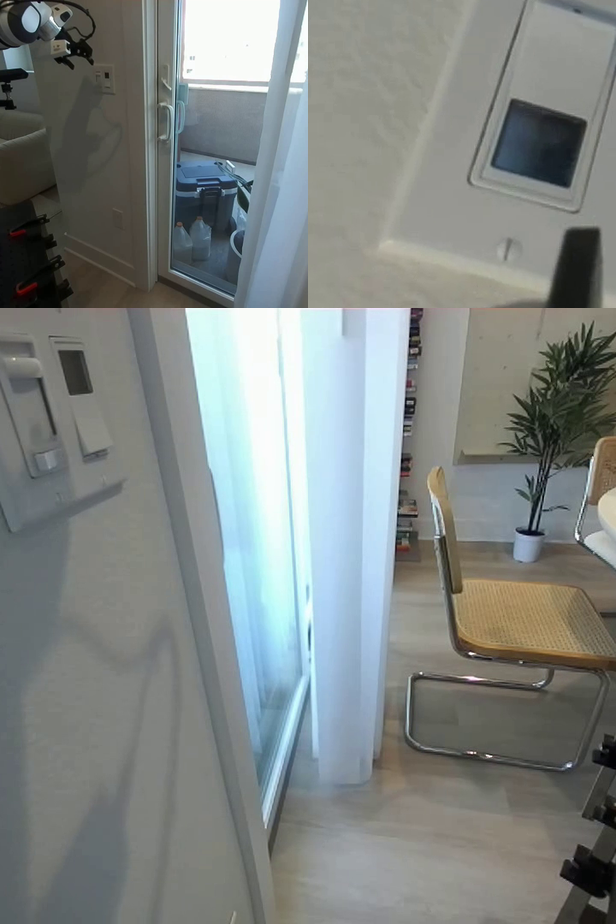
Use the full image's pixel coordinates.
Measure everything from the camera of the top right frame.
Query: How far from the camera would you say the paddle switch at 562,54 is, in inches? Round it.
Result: 9
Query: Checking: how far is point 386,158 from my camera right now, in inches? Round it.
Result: 9
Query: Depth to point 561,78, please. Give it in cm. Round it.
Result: 24
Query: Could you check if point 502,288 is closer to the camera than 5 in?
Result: no
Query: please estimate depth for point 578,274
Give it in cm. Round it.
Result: 13
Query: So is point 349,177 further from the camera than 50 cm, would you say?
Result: no
